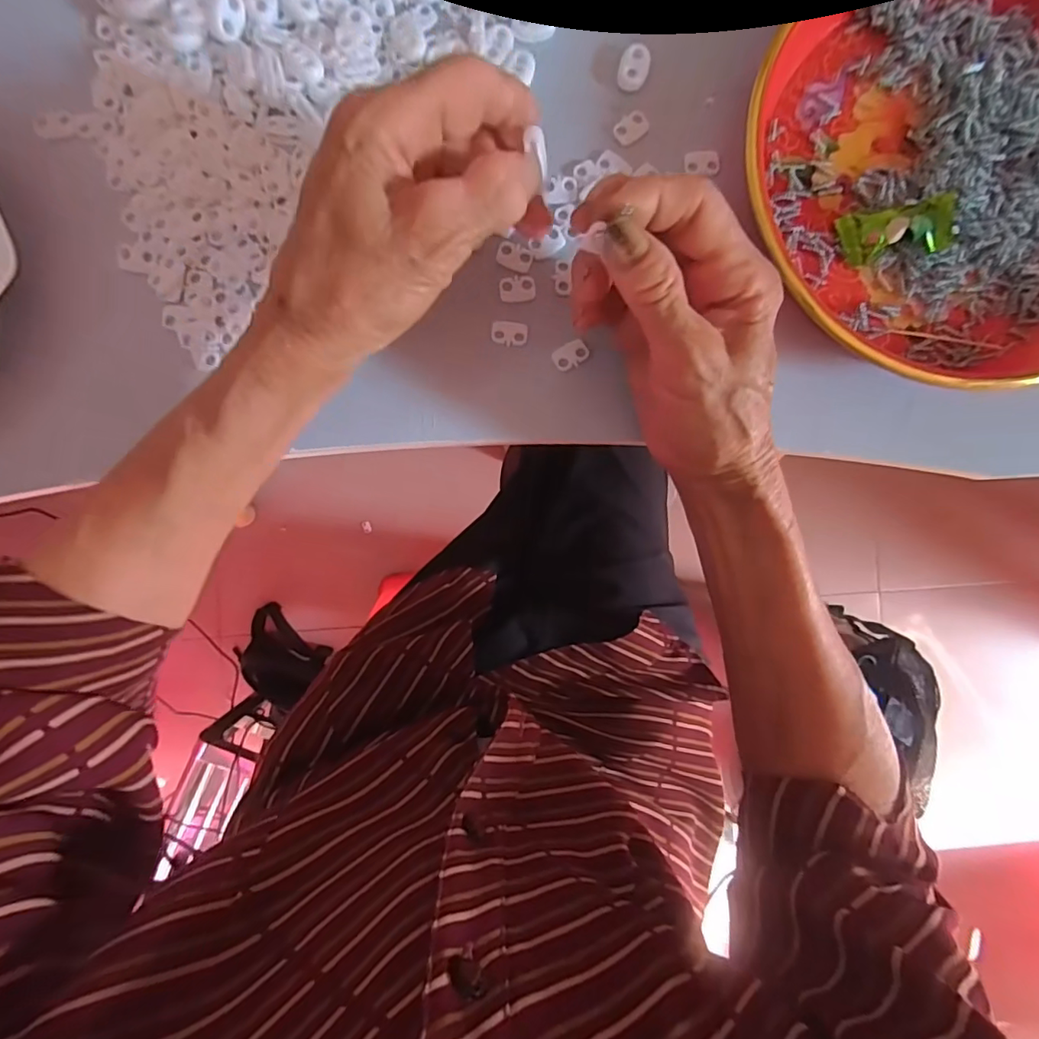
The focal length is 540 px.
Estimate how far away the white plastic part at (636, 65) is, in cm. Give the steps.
Edge pixels: (640, 43), (626, 93)
Physical size ≈ 2.6 cm
Apparent size = sqrt((640 - 626)^2 + (93 - 43)^2) = 52 px
Depth = focal length * physical size / apparent size = 540 * 2.6 / 52 = 27.0 cm
